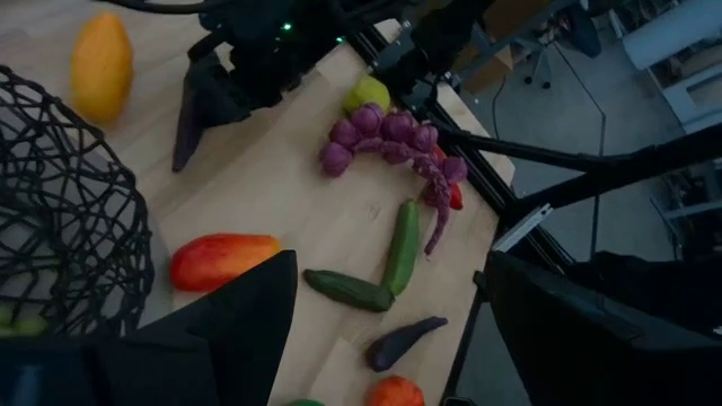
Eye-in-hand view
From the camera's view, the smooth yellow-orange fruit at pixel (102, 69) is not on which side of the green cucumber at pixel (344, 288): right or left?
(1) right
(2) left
1
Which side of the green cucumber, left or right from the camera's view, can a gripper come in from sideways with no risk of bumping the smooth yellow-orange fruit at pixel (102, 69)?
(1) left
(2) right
2
